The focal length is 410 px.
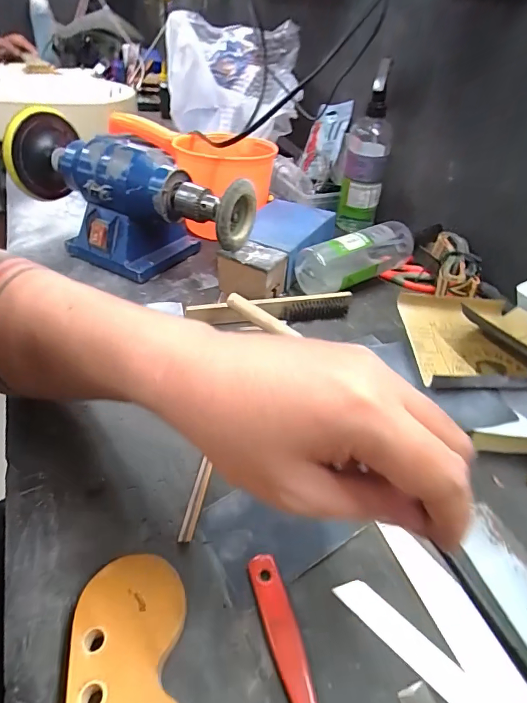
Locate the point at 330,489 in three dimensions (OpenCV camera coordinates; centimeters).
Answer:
(2.9, 6.1, 17.8)

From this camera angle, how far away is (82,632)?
0.714ft

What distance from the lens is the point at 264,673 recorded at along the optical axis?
8.72 inches

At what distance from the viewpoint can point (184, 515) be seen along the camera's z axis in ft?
0.920

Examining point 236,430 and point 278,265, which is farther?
point 278,265

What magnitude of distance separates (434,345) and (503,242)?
0.232m

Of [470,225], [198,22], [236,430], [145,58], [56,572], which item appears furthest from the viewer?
[145,58]

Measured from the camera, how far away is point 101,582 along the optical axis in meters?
0.235

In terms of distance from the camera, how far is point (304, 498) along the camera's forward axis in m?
0.178

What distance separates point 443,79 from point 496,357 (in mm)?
405

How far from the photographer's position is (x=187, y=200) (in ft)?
1.568

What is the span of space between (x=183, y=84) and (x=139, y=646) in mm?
952

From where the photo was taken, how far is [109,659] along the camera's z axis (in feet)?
0.686

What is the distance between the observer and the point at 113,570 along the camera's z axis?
0.240m

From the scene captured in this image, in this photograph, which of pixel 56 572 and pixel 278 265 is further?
pixel 278 265

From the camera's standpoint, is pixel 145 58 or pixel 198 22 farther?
pixel 145 58

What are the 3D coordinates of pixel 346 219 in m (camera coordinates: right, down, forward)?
(0.144, -0.229, 0.705)

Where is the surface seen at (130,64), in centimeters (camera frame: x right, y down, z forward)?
(-53.5, -115.5, 163.2)

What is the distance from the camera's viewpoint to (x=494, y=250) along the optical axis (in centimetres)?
52.8

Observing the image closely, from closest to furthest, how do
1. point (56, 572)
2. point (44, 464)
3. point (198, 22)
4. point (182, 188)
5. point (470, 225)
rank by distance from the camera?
point (56, 572)
point (44, 464)
point (182, 188)
point (470, 225)
point (198, 22)

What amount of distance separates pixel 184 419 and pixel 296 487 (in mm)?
63

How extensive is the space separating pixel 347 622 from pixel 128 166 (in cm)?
49.9

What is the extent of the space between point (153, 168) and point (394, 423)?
44.1 centimetres
